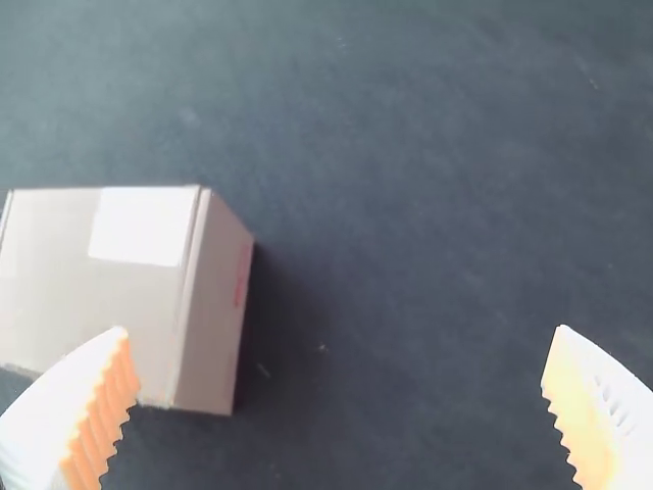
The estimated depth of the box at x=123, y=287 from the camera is 29.1 cm.
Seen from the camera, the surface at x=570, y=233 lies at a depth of 36.4 cm.
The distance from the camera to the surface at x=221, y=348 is 34.0 cm.
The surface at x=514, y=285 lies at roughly 36.1 cm from the camera.
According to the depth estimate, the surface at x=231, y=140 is 43.7 cm from the camera.
